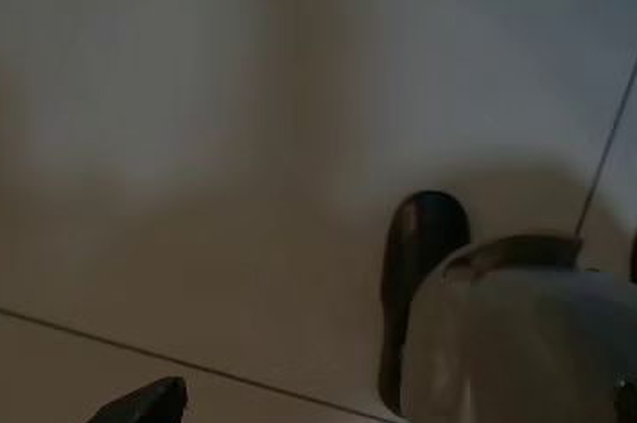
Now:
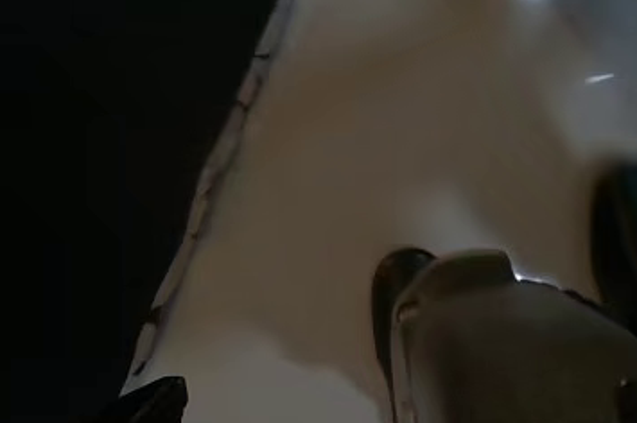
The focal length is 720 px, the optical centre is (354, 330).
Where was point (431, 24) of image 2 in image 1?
out of view
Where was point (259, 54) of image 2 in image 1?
out of view
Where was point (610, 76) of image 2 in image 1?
out of view
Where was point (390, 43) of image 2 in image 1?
out of view
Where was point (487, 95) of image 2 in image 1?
out of view
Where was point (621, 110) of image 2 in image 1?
out of view
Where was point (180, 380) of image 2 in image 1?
on the gripper
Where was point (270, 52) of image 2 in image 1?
out of view
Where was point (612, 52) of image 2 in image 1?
out of view
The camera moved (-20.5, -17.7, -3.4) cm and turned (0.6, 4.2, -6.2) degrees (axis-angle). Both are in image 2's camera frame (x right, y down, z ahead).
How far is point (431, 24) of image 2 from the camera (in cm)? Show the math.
In image 1: out of view, so can't triangulate
Estimated depth ≈ 54.6 cm
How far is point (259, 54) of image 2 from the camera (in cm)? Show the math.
In image 1: out of view, so can't triangulate
Estimated depth ≈ 51.8 cm
